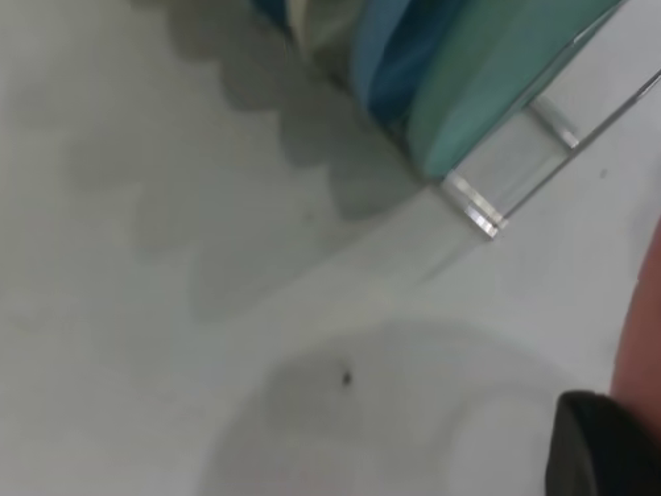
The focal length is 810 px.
From the camera, how far is the spot at pixel (430, 417)? Answer: 36 cm
The spot at pixel (479, 282) closer than 50 cm to the lens? Answer: yes
Estimate how far from the lens the spot at pixel (27, 222) is. Answer: 33 cm
how far away is the spot at pixel (144, 48) from the camera in this shot Answer: 39 cm
Work out how far the spot at pixel (404, 428) is from the camera's viewpoint. Answer: 35 cm
How far apart are the spot at pixel (27, 222) and the spot at pixel (479, 282) in real space, point to point? Answer: 21 cm
Now find how far the spot at pixel (315, 53) is from the spot at pixel (404, 428). Answer: 17 cm
